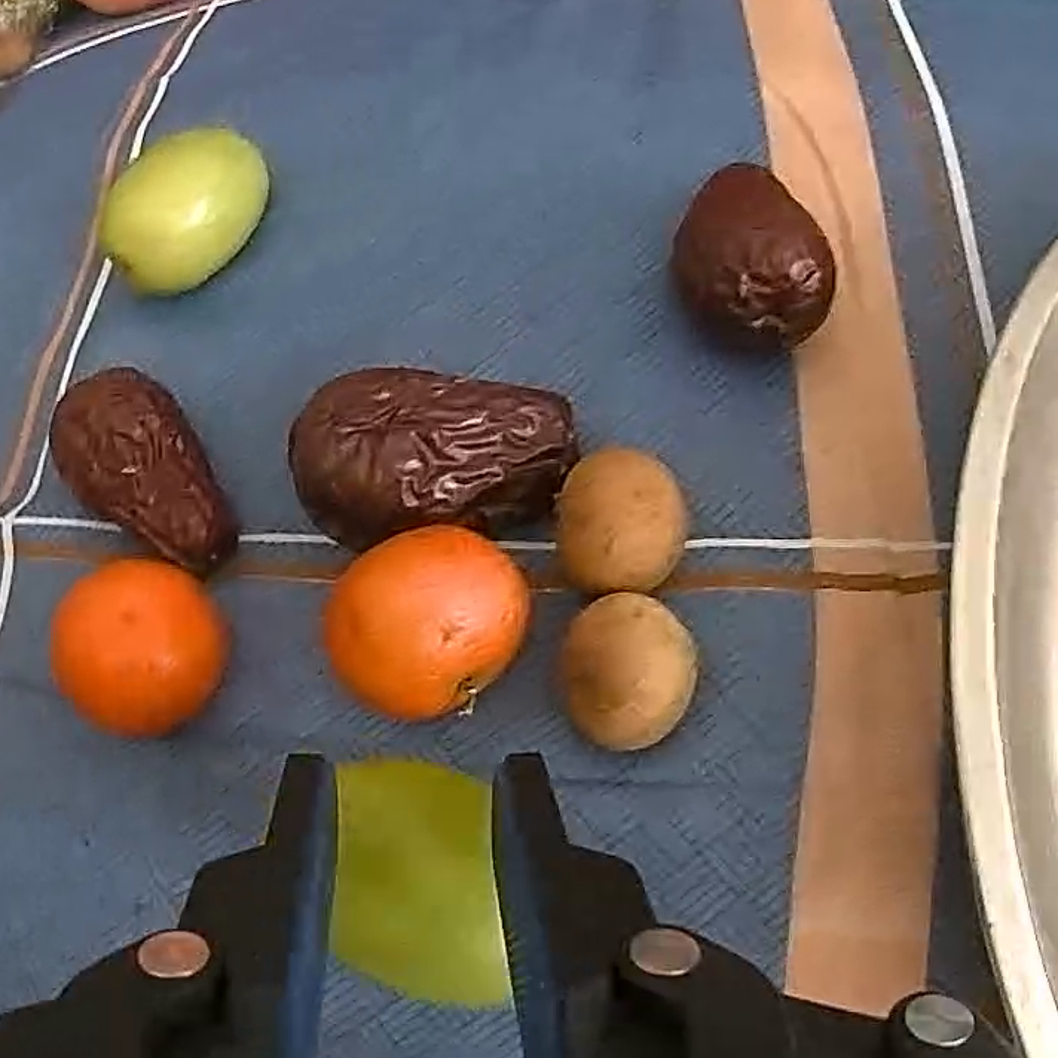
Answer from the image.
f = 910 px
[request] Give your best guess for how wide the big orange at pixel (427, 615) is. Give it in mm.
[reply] 35
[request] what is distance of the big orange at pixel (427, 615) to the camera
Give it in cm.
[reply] 14.9
